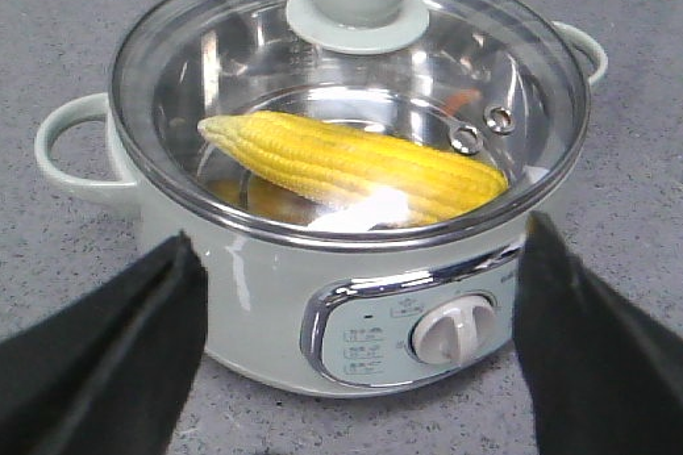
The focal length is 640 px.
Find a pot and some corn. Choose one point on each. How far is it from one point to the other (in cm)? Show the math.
Pot: pixel (340, 300), depth ≈ 25.9 cm
Corn: pixel (333, 163), depth ≈ 33.9 cm
Gap in the image plane ≈ 5.3 cm
Depth gap = 33.9 - 25.9 = 8.0 cm
Distance = sqrt(gap in the image plane^2 + depth gap^2) = sqrt(5.3^2 + 8.0^2) = 9.6 cm
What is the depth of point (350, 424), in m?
0.329
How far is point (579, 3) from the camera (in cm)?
67.3
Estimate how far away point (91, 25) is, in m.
0.595
